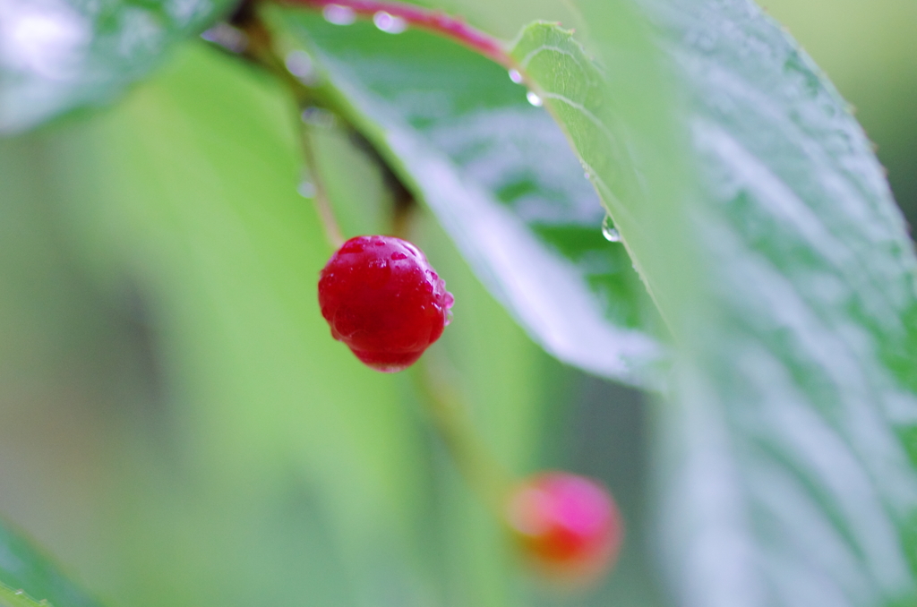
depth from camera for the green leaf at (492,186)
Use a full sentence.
The distance from the camera to the green leaf at (492,186) comes out to 0.098 m.

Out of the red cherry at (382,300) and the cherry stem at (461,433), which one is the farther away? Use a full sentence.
For the red cherry at (382,300) versus the cherry stem at (461,433), the deeper object is the cherry stem.

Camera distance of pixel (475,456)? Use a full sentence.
Measured from the camera, pixel (475,456) is 0.129 m away.

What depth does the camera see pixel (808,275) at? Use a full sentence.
The distance between the lens and pixel (808,275) is 0.067 m.

